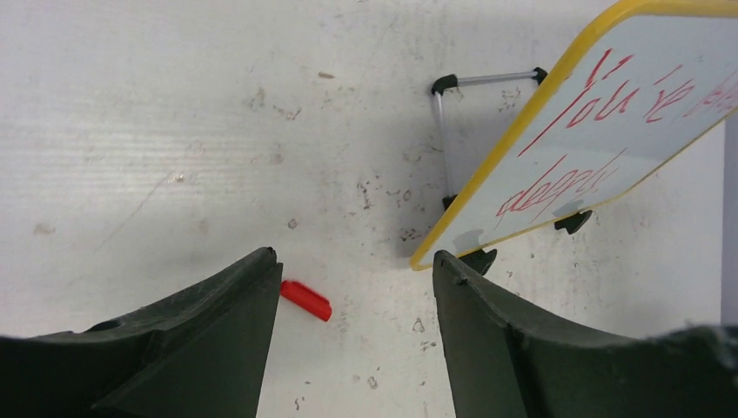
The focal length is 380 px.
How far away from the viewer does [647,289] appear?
0.507m

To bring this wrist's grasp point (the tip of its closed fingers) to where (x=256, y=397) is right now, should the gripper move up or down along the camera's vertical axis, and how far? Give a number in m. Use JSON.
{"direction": "down", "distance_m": 0.042}

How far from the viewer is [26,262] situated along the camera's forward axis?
19.4cm

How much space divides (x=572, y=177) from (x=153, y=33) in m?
0.290

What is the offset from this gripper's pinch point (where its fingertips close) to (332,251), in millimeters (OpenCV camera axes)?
(-21, 11, 129)

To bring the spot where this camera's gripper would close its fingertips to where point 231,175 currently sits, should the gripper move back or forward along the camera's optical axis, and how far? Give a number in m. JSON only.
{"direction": "forward", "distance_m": 0.093}

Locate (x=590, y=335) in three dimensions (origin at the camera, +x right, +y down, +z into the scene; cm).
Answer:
(4.1, 2.2, 6.8)

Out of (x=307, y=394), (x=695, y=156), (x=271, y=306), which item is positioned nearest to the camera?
(x=271, y=306)

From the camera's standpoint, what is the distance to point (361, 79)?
0.285m

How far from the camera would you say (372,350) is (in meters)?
0.298

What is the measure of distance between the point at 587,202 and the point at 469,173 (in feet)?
0.416

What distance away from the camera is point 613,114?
0.207m

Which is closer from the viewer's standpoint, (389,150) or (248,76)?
(248,76)

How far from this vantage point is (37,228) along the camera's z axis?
7.72 inches

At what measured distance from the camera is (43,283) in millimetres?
198

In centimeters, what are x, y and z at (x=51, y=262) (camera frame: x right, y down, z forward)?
(-16.9, 2.6, 19.9)

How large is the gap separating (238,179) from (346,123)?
0.090 m

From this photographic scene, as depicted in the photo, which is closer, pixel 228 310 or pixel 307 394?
pixel 228 310

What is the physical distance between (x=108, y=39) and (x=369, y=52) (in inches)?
6.66

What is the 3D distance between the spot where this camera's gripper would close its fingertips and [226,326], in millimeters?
64

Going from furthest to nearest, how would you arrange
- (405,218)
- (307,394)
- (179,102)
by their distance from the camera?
1. (405,218)
2. (307,394)
3. (179,102)

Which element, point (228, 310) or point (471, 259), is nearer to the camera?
point (228, 310)

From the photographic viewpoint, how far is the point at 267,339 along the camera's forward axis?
0.433 ft

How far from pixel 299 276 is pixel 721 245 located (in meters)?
0.732

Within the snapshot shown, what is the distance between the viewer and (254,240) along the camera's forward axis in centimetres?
25.1

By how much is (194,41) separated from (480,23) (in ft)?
0.817

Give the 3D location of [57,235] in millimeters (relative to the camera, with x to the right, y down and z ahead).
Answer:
(-167, 12, 200)
